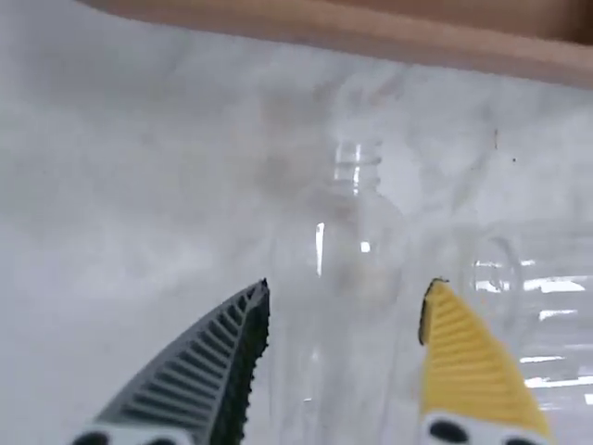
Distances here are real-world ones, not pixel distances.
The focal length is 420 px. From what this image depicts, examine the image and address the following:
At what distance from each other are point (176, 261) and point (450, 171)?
0.106m

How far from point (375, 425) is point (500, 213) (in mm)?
105

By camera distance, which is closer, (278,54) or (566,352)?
(278,54)

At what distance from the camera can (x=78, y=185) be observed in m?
0.146

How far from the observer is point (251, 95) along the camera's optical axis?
14.0 cm

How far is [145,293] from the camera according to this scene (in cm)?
15.9

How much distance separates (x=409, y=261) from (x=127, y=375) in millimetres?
121

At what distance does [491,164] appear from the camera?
0.500 feet

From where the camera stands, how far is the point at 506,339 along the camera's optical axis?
0.174 m

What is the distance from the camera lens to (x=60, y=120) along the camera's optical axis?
0.139 metres

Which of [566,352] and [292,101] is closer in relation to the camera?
[292,101]

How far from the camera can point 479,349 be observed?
98 millimetres

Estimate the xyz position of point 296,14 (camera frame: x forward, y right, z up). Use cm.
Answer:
(8.9, 0.0, 4.5)

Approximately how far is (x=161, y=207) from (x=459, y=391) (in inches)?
4.37

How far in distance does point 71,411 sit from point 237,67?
0.496ft

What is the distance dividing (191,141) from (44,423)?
0.436 ft

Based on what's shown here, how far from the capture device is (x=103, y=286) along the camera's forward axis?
0.157 meters

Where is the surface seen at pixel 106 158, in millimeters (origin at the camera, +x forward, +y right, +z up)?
(143, -66, 22)

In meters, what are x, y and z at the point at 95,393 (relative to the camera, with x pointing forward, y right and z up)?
(0.170, -0.082, -0.069)

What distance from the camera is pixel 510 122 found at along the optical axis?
148 mm
